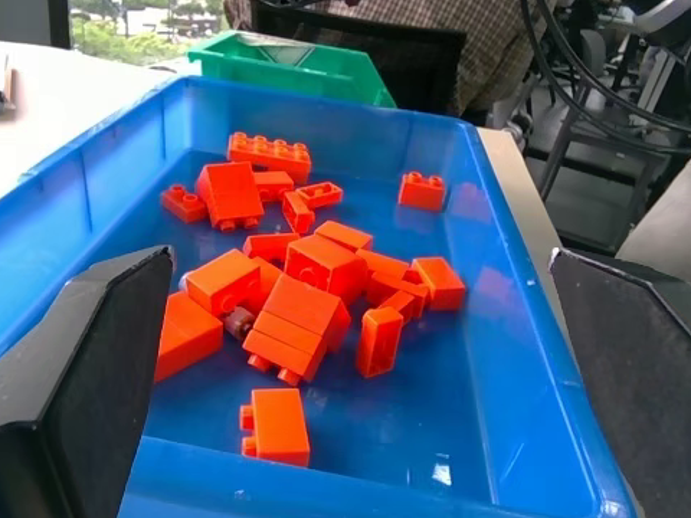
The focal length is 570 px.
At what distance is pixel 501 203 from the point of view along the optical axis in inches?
11.35

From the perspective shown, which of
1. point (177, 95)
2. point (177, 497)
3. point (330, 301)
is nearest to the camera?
point (177, 497)

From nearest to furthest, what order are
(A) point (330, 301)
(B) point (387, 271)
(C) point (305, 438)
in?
(C) point (305, 438), (A) point (330, 301), (B) point (387, 271)

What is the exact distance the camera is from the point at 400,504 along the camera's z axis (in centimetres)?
13.4

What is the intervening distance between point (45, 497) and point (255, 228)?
0.28 metres

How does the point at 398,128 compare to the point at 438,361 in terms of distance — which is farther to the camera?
the point at 398,128

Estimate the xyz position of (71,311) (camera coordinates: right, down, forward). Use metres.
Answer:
(-0.034, 0.007, 0.070)

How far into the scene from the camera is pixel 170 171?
1.266 feet

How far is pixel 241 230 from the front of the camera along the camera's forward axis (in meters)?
0.33

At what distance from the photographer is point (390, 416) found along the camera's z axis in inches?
8.93

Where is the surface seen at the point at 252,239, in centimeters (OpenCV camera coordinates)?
(-4.9, -1.0, 29.9)

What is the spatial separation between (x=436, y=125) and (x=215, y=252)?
0.19 meters

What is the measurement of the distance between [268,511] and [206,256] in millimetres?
195

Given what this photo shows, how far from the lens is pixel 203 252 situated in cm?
30.9

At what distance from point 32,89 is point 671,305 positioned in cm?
56.5

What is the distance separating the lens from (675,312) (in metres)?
0.07

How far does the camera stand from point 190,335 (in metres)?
0.22

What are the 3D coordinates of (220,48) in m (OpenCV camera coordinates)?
(-0.103, -0.174, 0.459)

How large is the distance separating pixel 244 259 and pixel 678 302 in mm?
197

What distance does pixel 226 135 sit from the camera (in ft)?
1.39

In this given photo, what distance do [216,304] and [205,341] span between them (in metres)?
0.02

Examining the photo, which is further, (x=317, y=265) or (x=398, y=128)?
(x=398, y=128)

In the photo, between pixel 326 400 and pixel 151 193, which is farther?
pixel 151 193
